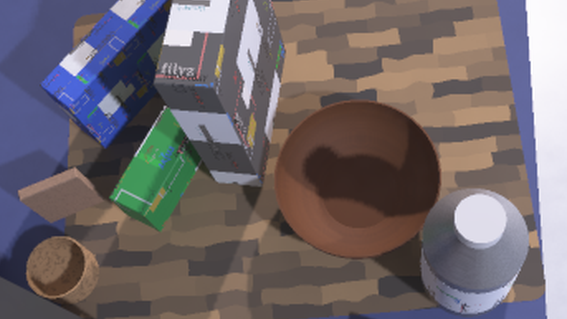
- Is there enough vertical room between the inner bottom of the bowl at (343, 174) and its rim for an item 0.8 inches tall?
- yes
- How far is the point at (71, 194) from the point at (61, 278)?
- 2.7 inches
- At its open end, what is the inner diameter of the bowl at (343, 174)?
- 4.7 inches
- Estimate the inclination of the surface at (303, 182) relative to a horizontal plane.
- 36 degrees
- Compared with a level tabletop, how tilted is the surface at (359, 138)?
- 35 degrees
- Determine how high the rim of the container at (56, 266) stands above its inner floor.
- 0.9 inches
